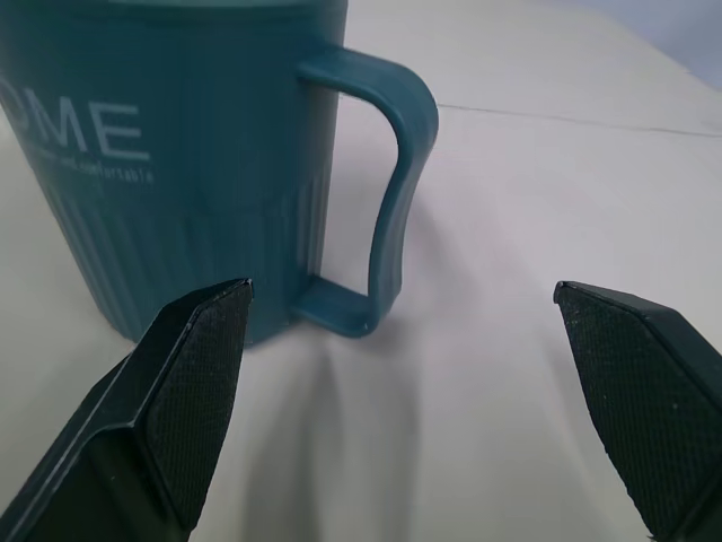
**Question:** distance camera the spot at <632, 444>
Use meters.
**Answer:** 0.073 m

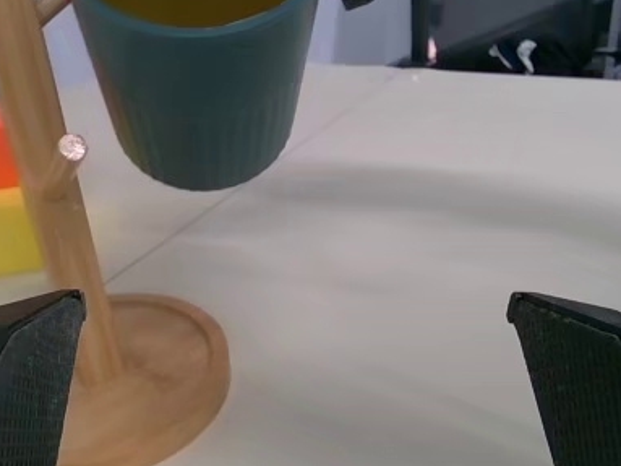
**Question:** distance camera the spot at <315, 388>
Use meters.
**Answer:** 0.294 m

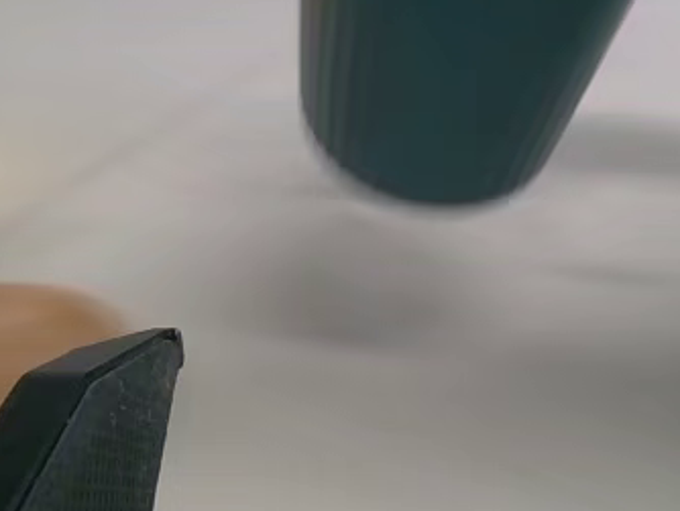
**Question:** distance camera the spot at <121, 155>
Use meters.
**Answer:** 0.420 m

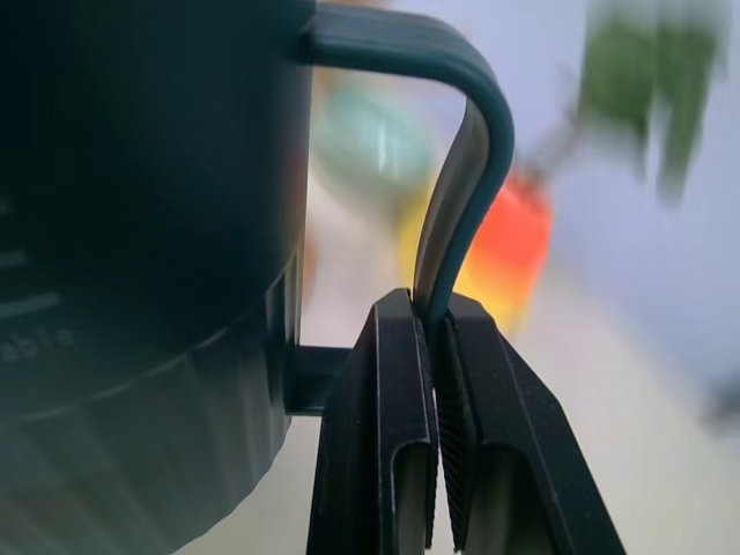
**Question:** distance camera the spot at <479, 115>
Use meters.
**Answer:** 0.060 m

